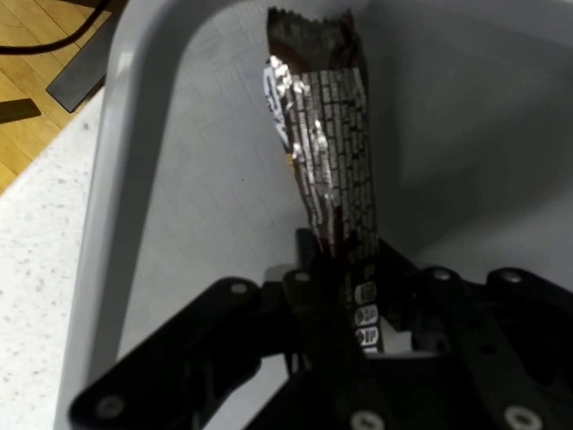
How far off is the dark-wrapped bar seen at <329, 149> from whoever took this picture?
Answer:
129 millimetres
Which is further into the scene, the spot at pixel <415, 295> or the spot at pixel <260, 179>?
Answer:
the spot at pixel <260, 179>
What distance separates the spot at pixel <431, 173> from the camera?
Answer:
178 millimetres
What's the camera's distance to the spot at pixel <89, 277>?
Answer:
171 millimetres
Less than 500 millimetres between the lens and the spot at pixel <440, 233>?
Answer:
yes
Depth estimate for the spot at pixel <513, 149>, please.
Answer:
175 millimetres
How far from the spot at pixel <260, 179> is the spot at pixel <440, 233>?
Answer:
79 millimetres
